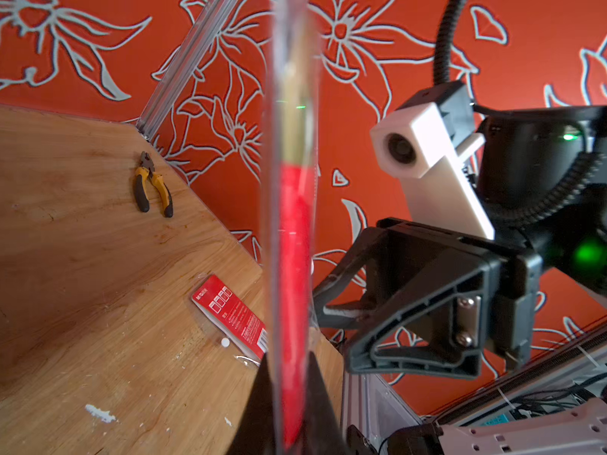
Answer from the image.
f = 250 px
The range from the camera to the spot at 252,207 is 25.2 inches.
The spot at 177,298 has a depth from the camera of 14.4 inches.
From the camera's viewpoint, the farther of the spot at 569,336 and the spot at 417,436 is the spot at 569,336.
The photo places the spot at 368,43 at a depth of 20.5 inches.
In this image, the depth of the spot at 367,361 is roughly 5.5 inches.
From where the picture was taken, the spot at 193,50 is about 22.2 inches away.
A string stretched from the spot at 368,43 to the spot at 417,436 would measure 25.3 inches.
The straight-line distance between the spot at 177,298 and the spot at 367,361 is 12.4 inches.
